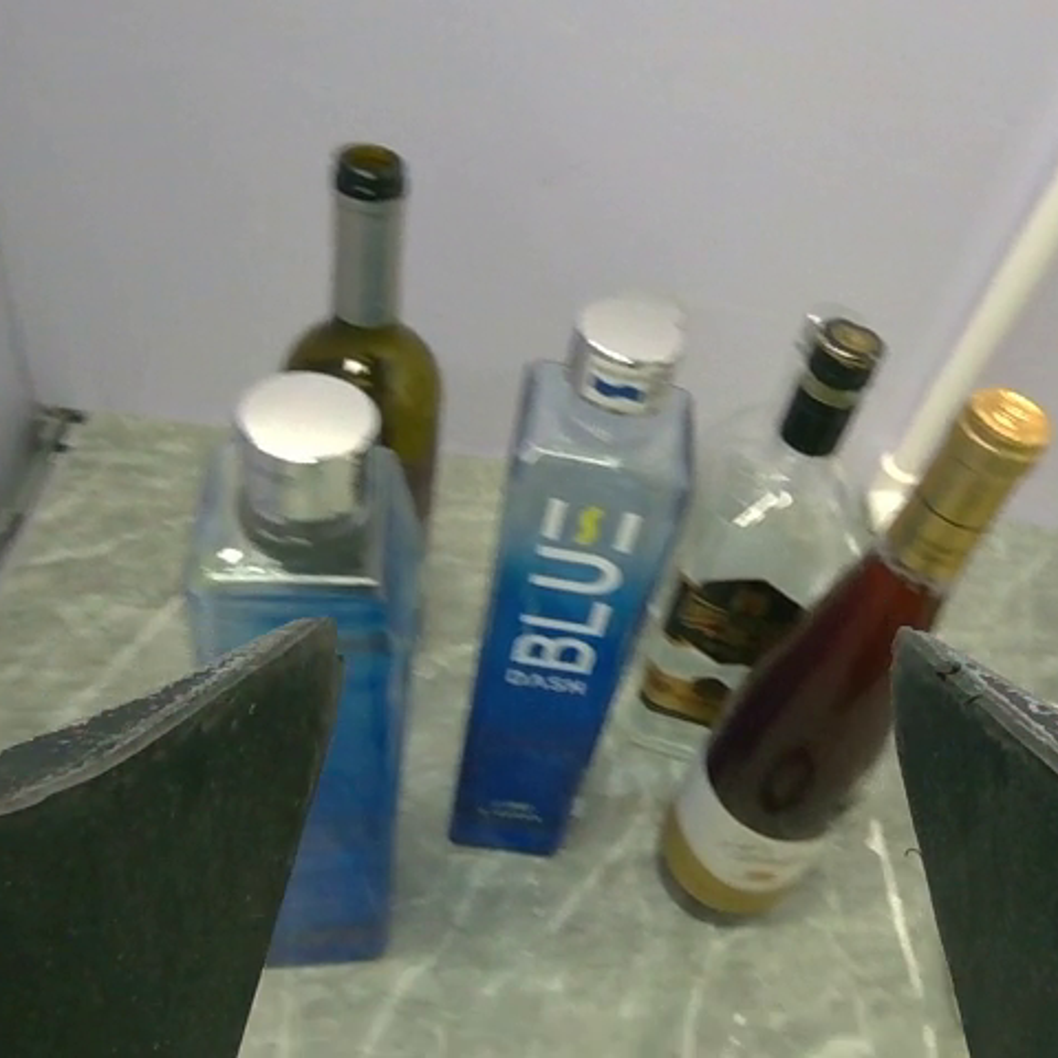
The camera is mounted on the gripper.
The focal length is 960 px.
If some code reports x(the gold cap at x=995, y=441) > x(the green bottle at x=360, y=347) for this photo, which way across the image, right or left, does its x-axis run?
right

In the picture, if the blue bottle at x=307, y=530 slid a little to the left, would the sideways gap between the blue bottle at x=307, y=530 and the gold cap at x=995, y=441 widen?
yes

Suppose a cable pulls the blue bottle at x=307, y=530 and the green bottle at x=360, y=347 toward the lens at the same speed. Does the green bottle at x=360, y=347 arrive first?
no

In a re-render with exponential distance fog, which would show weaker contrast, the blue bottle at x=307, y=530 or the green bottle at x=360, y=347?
the green bottle

